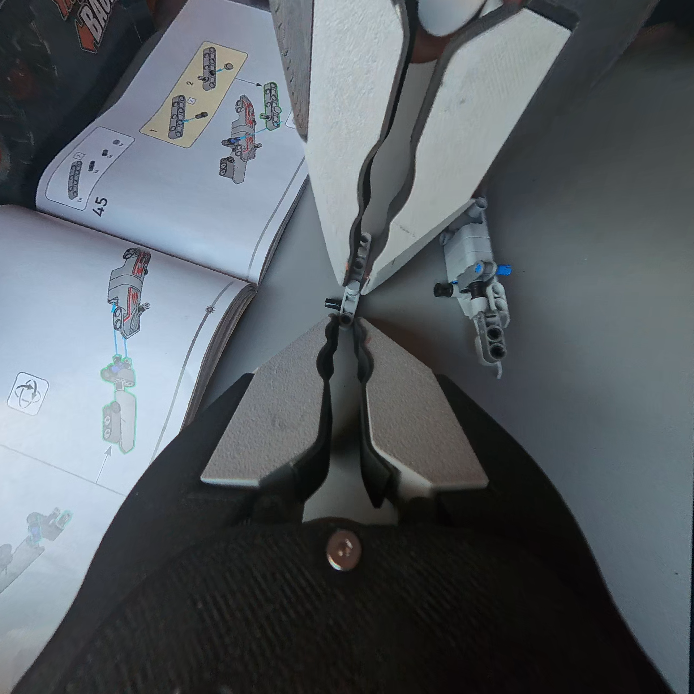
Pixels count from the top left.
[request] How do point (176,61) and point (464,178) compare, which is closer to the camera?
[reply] point (464,178)
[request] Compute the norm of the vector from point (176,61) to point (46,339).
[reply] 19.3 centimetres
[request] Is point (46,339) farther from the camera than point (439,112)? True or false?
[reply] true
